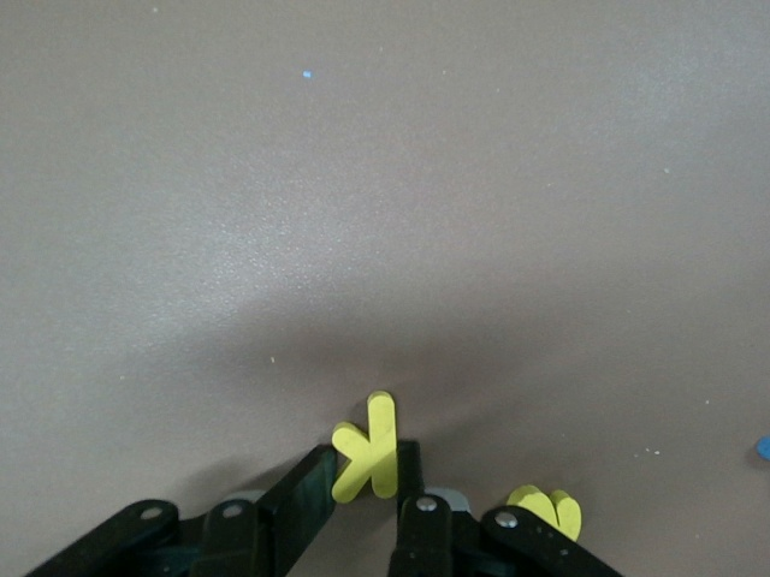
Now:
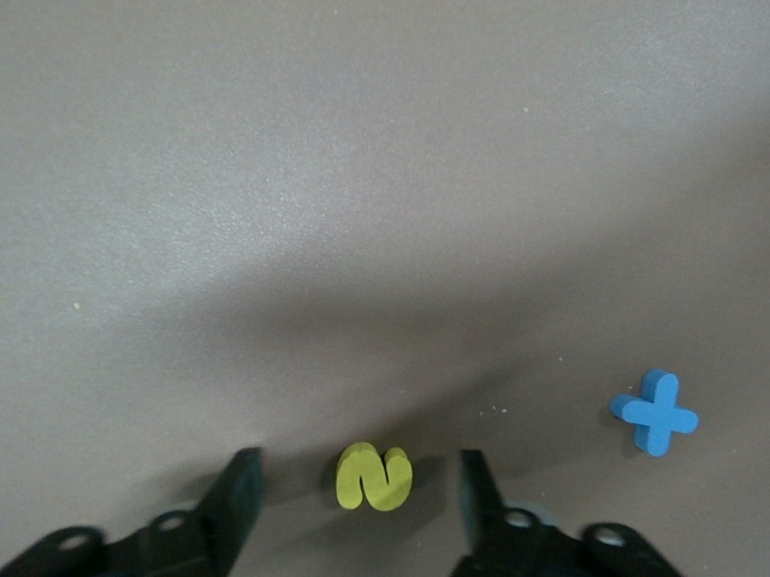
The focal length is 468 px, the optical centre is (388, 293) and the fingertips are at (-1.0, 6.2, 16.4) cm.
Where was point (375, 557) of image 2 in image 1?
out of view
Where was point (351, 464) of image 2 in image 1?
[526, 505]
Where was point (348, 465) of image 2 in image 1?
[524, 505]
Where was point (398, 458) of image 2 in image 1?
[568, 501]
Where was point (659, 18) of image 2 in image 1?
out of view
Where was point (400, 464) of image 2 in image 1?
[569, 507]
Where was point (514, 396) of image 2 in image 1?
[665, 437]
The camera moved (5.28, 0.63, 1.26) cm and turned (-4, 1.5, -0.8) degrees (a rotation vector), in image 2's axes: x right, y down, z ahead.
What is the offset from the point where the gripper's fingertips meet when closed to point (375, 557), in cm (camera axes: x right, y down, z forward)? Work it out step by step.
Same point in image 1: out of view, so can't triangulate
Estimated depth ≈ 15.8 cm
Right of the camera = (x − centre x) × depth ÷ focal length = (375 − 388) × 15.8 ÷ 468 = -0.4 cm
Down from the camera = (y − centre y) × depth ÷ focal length = (557 − 293) × 15.8 ÷ 468 = 8.9 cm
From the fingertips = (right, down, depth) − fingertips = (-0.4, 8.9, 15.8) − (-1.0, 6.2, 16.4) = (0.6, 2.7, -0.6) cm
Would the fingertips close on that exact spot? no
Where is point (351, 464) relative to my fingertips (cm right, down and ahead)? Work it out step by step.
Same point in image 1: (526, 505)
Lens distortion: small
With the camera's turn undone = (526, 505) rotated by (4, -1.5, 0.8) degrees = (506, 467)
Parallax in x = 506 − 351 = 155 px
Pixels from centre = 506 − 388 = 118 px
Depth = (focal length × move right − pixels from centre × move ahead) ÷ parallax = (468 × 5.28 − 118 × 1.26) ÷ 155 = (2471.04 − 148.68) ÷ 155 = 2322.36 ÷ 155 = 15.0 cm
Right of the camera = (x − centre x) × depth ÷ focal length = (351 − 388) × 15.0 ÷ 468 = -1.2 cm
Down from the camera = (y − centre y) × depth ÷ focal length = (464 − 293) × 15.0 ÷ 468 = 5.5 cm
From the fingertips = (right, down, depth) − fingertips = (-1.2, 5.5, 15.0) − (-1.0, 6.2, 16.4) = (-0.2, -0.7, -1.4) cm
Would the fingertips close on that exact spot? yes
